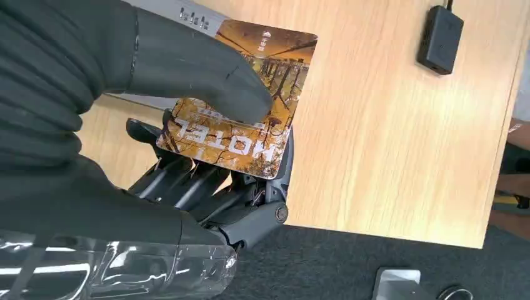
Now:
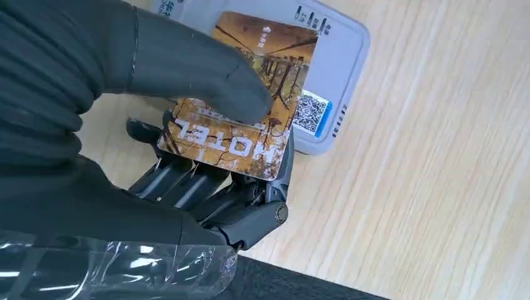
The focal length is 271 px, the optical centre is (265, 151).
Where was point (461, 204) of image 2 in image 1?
[331, 145]
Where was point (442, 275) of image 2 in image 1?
[326, 198]
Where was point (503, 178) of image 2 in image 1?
[356, 123]
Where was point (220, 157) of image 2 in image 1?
moved
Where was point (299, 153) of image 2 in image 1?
hidden
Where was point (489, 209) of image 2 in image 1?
[350, 147]
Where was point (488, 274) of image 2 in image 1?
[357, 193]
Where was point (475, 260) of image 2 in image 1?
[347, 184]
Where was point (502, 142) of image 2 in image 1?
[352, 98]
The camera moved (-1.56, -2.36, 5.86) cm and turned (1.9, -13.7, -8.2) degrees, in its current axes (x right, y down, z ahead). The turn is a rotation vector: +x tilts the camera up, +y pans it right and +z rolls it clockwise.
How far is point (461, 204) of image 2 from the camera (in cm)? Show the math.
Match in image 1: (331, 145)
Lens distortion: small
Without the rotation = (331, 145) rotated by (-1.9, 13.7, 8.2) degrees = (405, 169)
Disparity in x = 405 − 461 = -56 px
Pixels from centre = 405 − 265 = 140 px
Depth = (focal length × move right − pixels from centre × move ahead) / disparity = (271 × (-1.56) − 140 × 5.86) / (-56) = (-422.76 − 820.4) / (-56) = -1243.16 / (-56) = 22.2 cm
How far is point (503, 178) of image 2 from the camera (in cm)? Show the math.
Match in image 1: (356, 123)
Lens distortion: small
Without the rotation = (356, 123) rotated by (-1.9, 13.7, 8.2) degrees = (438, 149)
Disparity in x = 438 − 503 = -65 px
Pixels from centre = 438 − 265 = 173 px
Depth = (focal length × move right − pixels from centre × move ahead) / disparity = (271 × (-1.56) − 173 × 5.86) / (-65) = (-422.76 − 1013.78) / (-65) = -1436.54 / (-65) = 22.1 cm
